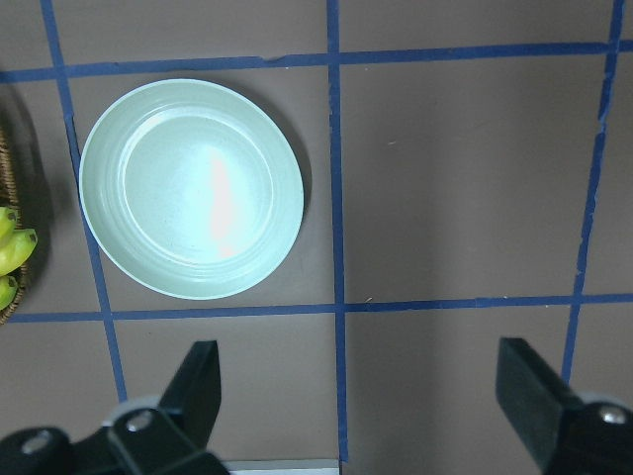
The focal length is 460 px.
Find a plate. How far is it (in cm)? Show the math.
Pixel: (192, 188)
Edge pixels: (109, 107), (272, 271)
Apparent size = √((272 - 109)² + (271 - 107)²) = 231 px
Real size ≈ 19.9 cm
Distance from the camera = focal length · real size / apparent size = 460 · 19.9 / 231 = 39.6 cm
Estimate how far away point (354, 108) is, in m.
0.41
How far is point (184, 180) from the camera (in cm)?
42.5
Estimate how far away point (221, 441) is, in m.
0.53
